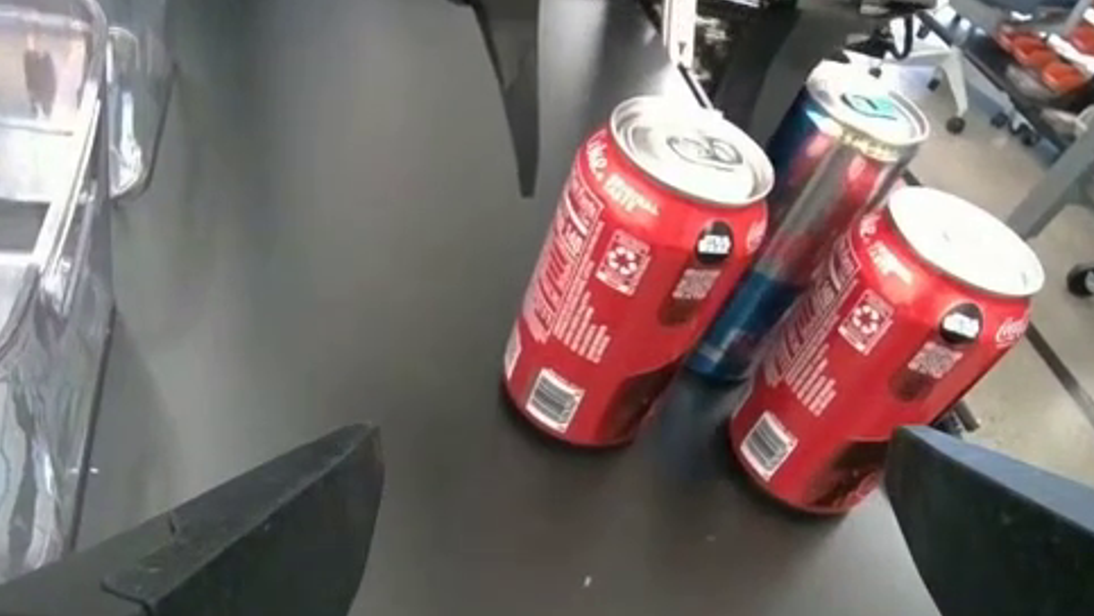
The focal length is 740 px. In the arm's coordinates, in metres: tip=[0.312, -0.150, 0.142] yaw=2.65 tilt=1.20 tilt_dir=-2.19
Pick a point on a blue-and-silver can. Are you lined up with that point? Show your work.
Blue-and-silver can: at (809, 204)
Going straight down, the gripper lands: below the picture
Offset right in the picture ≈ 0.091 m
Offset up in the picture ≈ 0.162 m
Picture right, in the arm's axes = (cos(yaw), sin(yaw)) = (cos(2.65), sin(2.65)) = (-0.882, 0.472)
Picture up, in the arm's axes = (-sin(yaw), cos(yaw)) = (-0.472, -0.882)
Move = offset right × picture right + offset up × picture up = 0.091 × (-0.882, 0.472) + 0.162 × (-0.472, -0.882) = (-0.157, -0.100) m
New position = tip + move = (0.312, -0.150) + (-0.157, -0.100) = (0.155, -0.250) m
Distance to move = √((-0.157)² + (-0.100)²) = 0.186 m
Lined up (within 0.02 m)? 0.186 ≥ 0.02, so no
